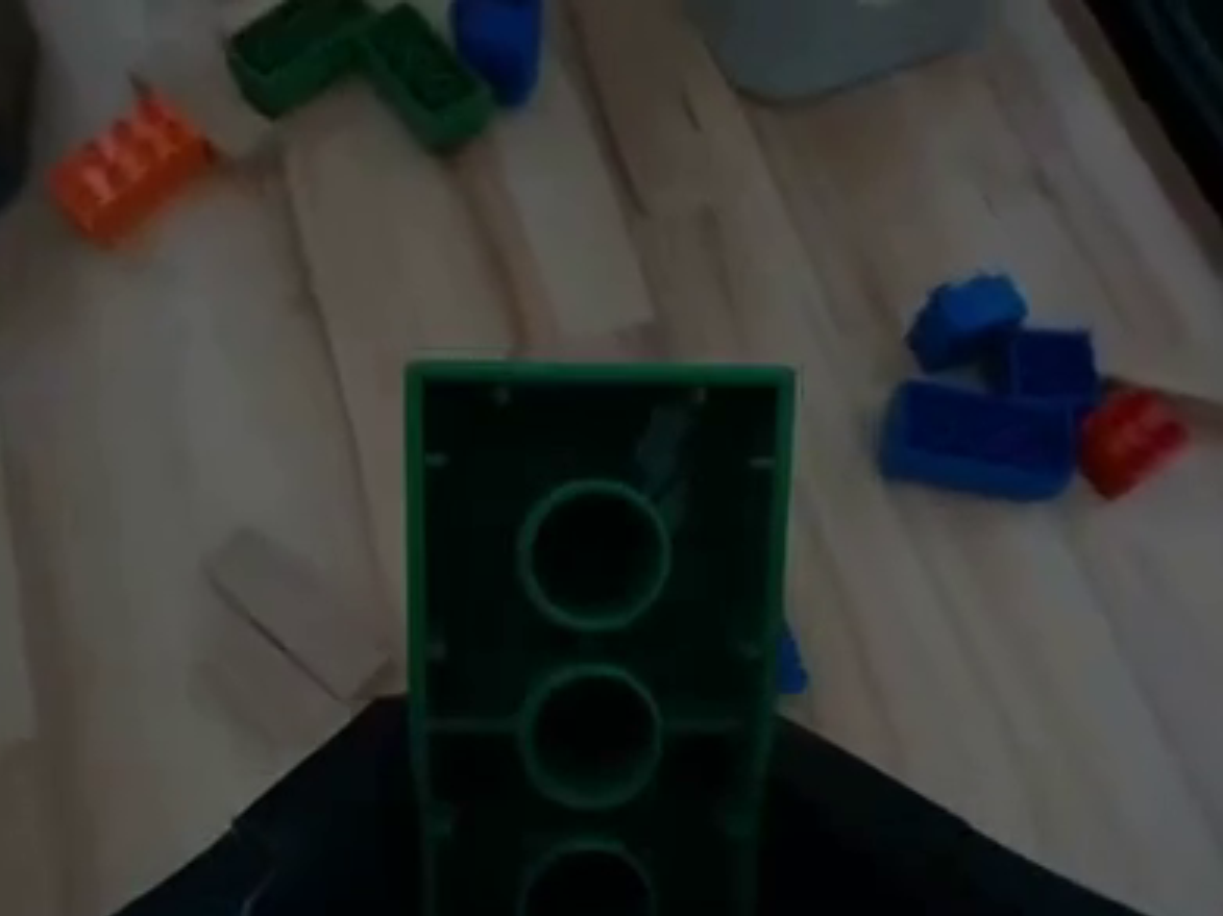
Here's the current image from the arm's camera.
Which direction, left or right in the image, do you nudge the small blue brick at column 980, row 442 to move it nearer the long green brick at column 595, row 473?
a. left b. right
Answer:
a.
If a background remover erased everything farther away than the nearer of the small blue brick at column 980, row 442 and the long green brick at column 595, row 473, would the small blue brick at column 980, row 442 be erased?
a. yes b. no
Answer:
a.
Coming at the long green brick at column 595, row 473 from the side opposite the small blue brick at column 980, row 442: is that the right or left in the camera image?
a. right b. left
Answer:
b.
